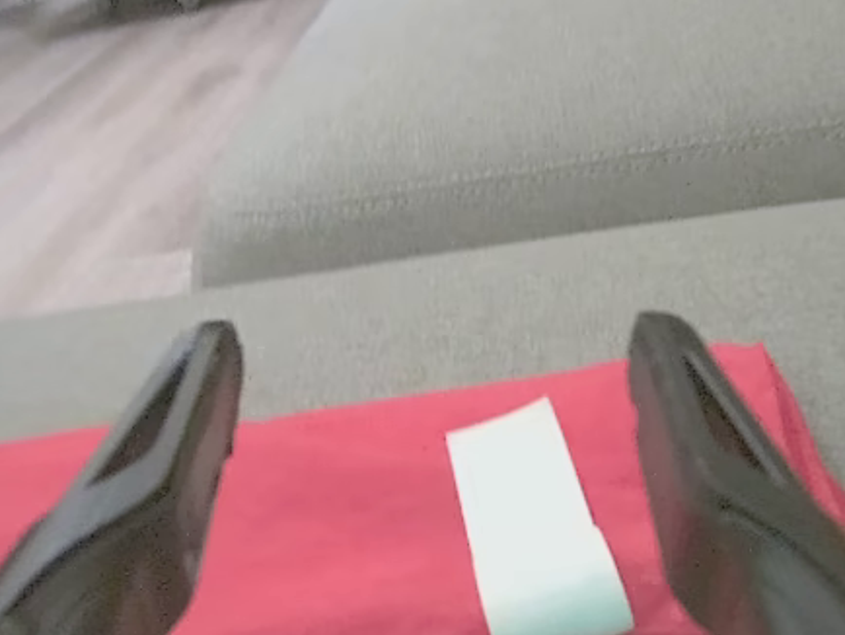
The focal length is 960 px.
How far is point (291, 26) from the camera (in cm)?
229.0
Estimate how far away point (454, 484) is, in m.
0.21
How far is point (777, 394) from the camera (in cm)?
22.7
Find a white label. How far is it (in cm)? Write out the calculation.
Pixel: (530, 534)
Opposite edges: (472, 553), (590, 513)
Span in pixels = sqrt((590 - 472)^2 + (553 - 513)^2) = 125 px
Real span ≈ 2.5 cm
Depth = focal length * real span / span in pixels = 960 * 2.5 / 125 = 19.2 cm
